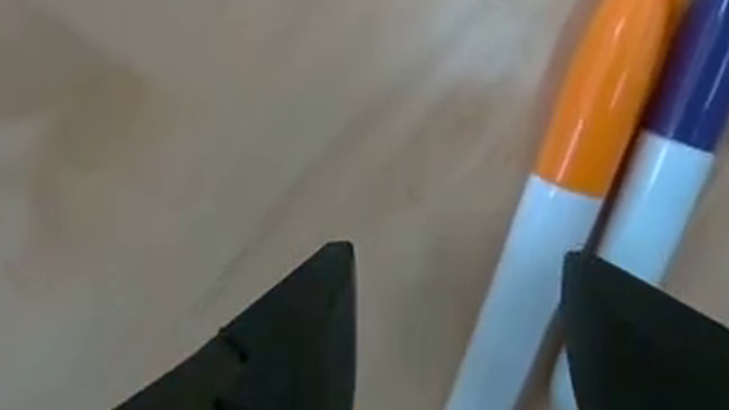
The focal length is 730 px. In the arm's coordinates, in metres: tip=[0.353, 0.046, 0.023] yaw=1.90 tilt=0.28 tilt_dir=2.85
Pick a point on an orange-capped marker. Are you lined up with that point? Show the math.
Orange-capped marker: pixel (563, 201)
Where the gripper would land: (449, 256)
Error right in the image ≈ 0.015 m
Error up in the image ≈ 0.012 m
Image right, in the arm's axes = (cos(yaw), sin(yaw)) = (cos(1.90), sin(1.90)) = (-0.323, 0.946)
Image up, in the arm's axes = (-sin(yaw), cos(yaw)) = (-0.946, -0.323)
Move = error right · image right + error up · image up = 0.015 · (-0.323, 0.946) + 0.012 · (-0.946, -0.323) = (-0.016, 0.010) m
Goal = tip + move = (0.353, 0.046) + (-0.016, 0.010) = (0.337, 0.056) m
Length of the move = √((-0.016)² + 0.010²) = 0.019 m
Lined up (within 0.02 m)? 0.019 < 0.02, so yes
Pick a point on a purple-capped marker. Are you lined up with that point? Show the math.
Purple-capped marker: pixel (691, 100)
Where the gripper would land: (449, 256)
Error right in the image ≈ 0.034 m
Error up in the image ≈ 0.028 m
Image right, in the arm's axes = (cos(yaw), sin(yaw)) = (cos(1.90), sin(1.90)) = (-0.323, 0.946)
Image up, in the arm's axes = (-sin(yaw), cos(yaw)) = (-0.946, -0.323)
Move = error right · image right + error up · image up = 0.034 · (-0.323, 0.946) + 0.028 · (-0.946, -0.323) = (-0.037, 0.023) m
Goal = tip + move = (0.353, 0.046) + (-0.037, 0.023) = (0.316, 0.069) m
Length of the move = √((-0.037)² + 0.023²) = 0.044 m
Lined up (within 0.02 m)? 0.044 ≥ 0.02, so no
